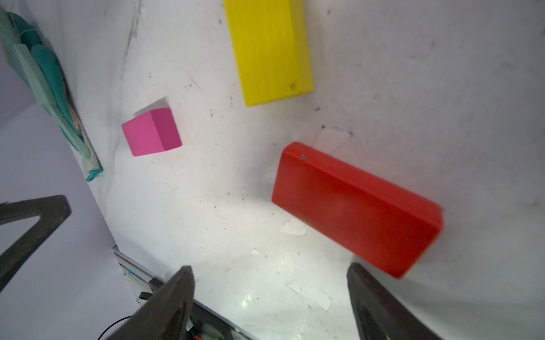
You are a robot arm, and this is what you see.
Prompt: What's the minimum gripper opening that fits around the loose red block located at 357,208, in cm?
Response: 3.1 cm

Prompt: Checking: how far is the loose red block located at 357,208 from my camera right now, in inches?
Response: 3.0 in

